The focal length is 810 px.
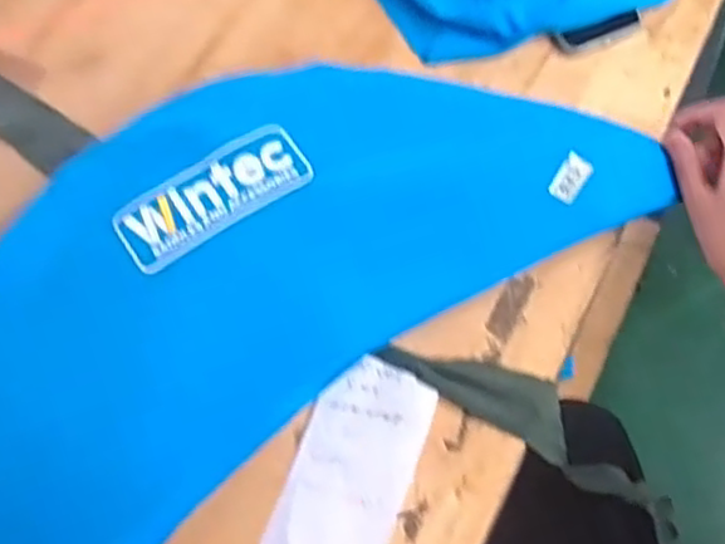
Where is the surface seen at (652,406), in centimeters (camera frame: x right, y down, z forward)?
(49.8, 23.0, 132.0)

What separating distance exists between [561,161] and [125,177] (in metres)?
0.29

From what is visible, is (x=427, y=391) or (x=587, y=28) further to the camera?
(x=587, y=28)

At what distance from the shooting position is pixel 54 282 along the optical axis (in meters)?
0.54

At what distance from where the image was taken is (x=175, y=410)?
539mm

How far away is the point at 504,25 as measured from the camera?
65.5 centimetres

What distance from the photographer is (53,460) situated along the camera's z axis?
51.1 centimetres

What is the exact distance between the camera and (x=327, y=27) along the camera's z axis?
705 mm

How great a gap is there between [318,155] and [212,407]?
18.4 centimetres

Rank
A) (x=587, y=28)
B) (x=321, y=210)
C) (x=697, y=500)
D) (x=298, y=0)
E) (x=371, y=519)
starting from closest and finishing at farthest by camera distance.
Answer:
(x=371, y=519) → (x=321, y=210) → (x=587, y=28) → (x=298, y=0) → (x=697, y=500)

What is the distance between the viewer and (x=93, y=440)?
523 mm

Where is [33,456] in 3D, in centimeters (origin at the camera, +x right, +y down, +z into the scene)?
(-19.2, 11.1, 50.8)

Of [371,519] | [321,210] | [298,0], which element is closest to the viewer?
[371,519]

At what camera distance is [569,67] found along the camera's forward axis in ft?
2.15

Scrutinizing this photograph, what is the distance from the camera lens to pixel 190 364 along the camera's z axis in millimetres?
547

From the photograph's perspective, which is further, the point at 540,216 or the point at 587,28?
the point at 587,28

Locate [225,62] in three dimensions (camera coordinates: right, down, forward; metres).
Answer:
(-0.108, -0.172, 0.702)

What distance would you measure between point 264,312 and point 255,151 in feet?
0.35

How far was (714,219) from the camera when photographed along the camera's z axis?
0.50 metres

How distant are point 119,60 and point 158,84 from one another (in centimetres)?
4.5

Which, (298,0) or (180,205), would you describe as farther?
(298,0)

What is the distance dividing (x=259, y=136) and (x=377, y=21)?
199 mm

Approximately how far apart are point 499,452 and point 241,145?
10.54 inches
